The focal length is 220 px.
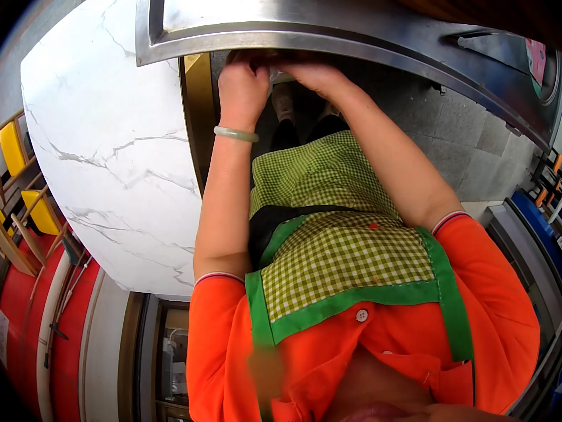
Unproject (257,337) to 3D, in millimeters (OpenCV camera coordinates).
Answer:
(-24, 124, 186)

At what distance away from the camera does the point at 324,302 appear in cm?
18.2

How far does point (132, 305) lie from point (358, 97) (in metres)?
1.218

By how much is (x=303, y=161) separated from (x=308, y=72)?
0.341 metres

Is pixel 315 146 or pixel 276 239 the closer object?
pixel 276 239

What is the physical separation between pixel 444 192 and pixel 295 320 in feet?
0.835

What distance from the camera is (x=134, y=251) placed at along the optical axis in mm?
619

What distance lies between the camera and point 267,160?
63.3 cm

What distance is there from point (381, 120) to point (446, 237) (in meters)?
0.176

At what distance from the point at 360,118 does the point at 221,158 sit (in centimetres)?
20.2

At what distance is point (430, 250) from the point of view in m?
0.182

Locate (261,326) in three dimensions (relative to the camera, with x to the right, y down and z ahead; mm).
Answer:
(-21, 115, 194)

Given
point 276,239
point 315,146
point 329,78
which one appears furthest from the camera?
point 315,146

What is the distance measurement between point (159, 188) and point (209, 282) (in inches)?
12.71

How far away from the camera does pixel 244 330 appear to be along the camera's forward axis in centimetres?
20.6

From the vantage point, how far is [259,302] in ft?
0.719

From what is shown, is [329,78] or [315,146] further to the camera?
[315,146]

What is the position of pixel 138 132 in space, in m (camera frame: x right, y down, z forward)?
(-0.309, -0.167, 0.371)

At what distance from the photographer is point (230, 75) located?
9.70 inches

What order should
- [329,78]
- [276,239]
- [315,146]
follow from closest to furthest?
[329,78] < [276,239] < [315,146]

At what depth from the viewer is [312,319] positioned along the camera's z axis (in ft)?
0.567

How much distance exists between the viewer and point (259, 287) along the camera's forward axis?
9.37 inches
